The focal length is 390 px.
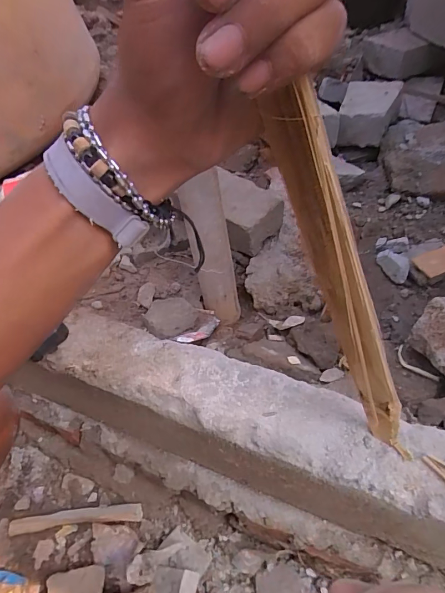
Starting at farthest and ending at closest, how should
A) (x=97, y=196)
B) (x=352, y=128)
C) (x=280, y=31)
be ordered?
1. (x=352, y=128)
2. (x=97, y=196)
3. (x=280, y=31)

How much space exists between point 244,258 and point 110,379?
379 millimetres

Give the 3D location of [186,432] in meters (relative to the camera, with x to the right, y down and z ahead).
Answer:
(-0.036, 0.136, 0.393)

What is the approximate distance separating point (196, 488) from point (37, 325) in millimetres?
353

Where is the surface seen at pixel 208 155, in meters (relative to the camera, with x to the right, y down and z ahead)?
(-0.007, -0.065, 0.180)

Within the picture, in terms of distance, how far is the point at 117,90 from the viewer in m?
0.16

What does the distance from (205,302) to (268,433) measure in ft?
1.08

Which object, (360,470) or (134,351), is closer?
(360,470)

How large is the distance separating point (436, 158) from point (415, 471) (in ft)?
2.20

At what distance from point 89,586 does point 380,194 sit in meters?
0.80

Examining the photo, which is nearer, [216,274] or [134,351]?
[134,351]

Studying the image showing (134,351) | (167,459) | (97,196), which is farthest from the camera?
(167,459)

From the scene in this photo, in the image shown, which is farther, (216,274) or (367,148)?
(367,148)

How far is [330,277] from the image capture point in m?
0.22

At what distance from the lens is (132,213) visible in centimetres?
19.1

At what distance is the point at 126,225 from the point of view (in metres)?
0.19

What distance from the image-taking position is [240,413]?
0.34 m

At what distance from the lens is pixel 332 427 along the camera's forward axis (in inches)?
13.02

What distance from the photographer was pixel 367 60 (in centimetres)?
108.4

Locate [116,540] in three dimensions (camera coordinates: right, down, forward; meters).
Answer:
(-0.144, 0.331, 0.532)

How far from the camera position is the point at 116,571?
21.02 inches

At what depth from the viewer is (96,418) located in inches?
20.91

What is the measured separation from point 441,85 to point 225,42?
3.800 feet
